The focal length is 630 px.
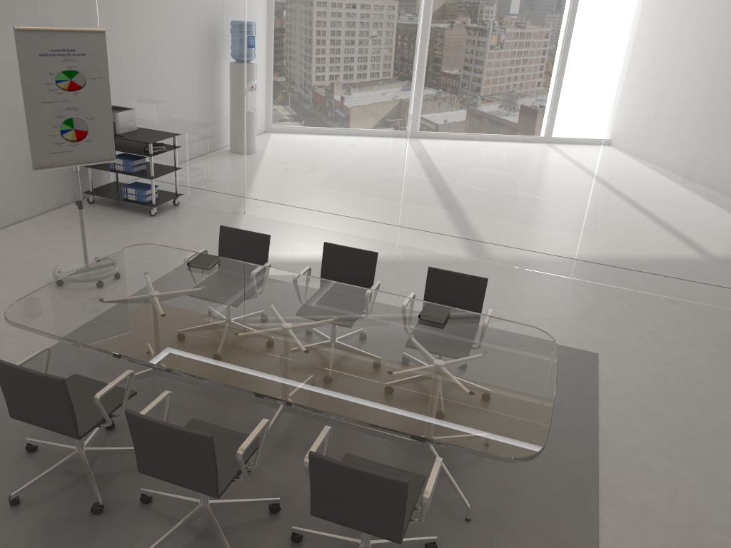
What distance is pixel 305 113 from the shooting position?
22.3 feet

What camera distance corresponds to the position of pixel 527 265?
6615 millimetres

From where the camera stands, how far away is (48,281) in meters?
5.51

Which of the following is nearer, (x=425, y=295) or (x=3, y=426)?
(x=3, y=426)

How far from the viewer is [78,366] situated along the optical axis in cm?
437

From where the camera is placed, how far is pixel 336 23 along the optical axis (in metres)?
6.34

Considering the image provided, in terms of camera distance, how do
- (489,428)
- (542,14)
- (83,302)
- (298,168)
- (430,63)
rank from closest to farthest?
(489,428), (83,302), (542,14), (430,63), (298,168)

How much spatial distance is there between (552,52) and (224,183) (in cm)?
387

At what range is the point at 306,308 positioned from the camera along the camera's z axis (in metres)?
3.87

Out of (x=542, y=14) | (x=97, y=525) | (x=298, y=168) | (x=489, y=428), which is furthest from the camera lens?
(x=298, y=168)

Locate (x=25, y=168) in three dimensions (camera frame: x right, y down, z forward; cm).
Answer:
(-357, -111, 665)

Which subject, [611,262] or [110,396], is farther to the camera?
[611,262]

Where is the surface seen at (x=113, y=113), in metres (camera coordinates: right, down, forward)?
(-2.76, -1.77, 6.95)

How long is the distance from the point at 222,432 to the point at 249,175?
179 inches

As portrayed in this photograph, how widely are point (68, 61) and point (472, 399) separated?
399 centimetres

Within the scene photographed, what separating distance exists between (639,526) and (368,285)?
2301 mm

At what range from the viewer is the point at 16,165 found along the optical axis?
6537 millimetres

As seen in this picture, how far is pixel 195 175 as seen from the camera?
7.52 meters

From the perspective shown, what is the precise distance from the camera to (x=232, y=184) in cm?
740

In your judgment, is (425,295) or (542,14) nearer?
(425,295)

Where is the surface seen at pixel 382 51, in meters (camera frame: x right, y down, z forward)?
(0.17, -2.22, 6.29)

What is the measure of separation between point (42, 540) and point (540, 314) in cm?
420

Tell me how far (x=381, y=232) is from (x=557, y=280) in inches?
76.4
